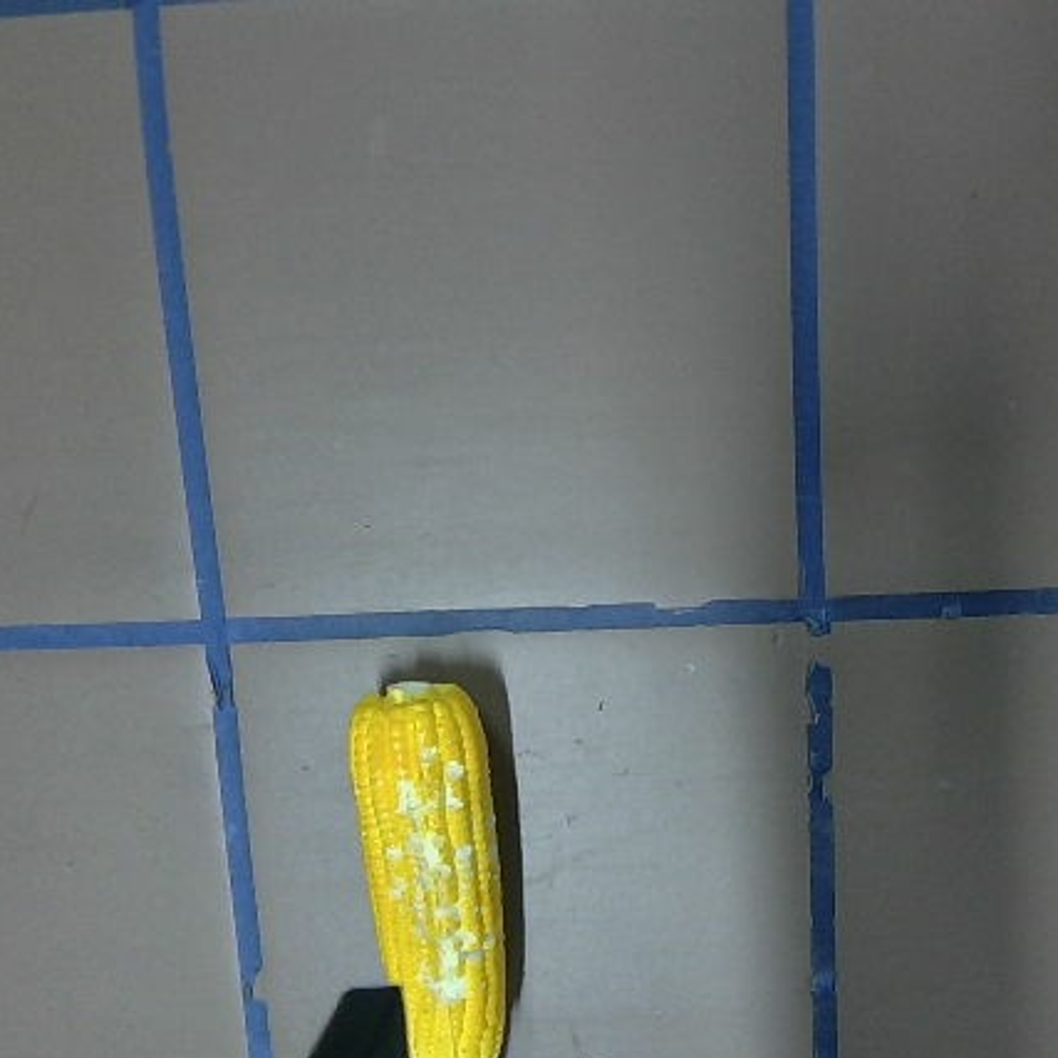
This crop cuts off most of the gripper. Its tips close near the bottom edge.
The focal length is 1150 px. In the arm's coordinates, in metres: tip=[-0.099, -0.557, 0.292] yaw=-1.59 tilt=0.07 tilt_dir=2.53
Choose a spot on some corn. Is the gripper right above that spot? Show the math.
Corn: pixel (434, 905)
Going straight down, the gripper lands at: (718, 625)
Gap right in the image ≈ -0.104 m
Gap up in the image ≈ -0.096 m
Image right, in the arm's axes = (cos(yaw), sin(yaw)) = (cos(-1.59), sin(-1.59)) = (-0.019, -1.000)
Image up, in the arm's axes = (-sin(yaw), cos(yaw)) = (1.000, -0.019)
Move = gap right × image right + gap up × image up = -0.104 × (-0.019, -1.000) + (-0.096) × (1.000, -0.019) = (-0.094, 0.106) m
Goal = tip + move = (-0.099, -0.557) + (-0.094, 0.106) = (-0.193, -0.451) m
Length of the move = √((-0.094)² + 0.106²) = 0.142 m
Lined up (within 0.02 m)? 0.142 ≥ 0.02, so no
